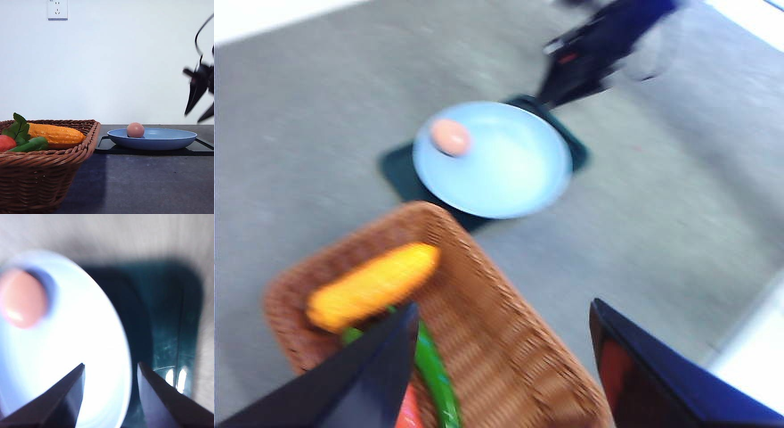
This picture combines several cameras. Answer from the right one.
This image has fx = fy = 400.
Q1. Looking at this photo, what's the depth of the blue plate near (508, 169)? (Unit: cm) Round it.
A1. 58 cm

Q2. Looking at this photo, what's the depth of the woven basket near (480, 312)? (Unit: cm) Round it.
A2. 44 cm

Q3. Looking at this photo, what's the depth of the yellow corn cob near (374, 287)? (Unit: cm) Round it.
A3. 40 cm

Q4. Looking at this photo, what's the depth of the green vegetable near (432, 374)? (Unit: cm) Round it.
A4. 38 cm

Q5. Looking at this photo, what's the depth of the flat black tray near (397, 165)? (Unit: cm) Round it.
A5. 56 cm

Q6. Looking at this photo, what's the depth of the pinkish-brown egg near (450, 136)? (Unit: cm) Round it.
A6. 55 cm

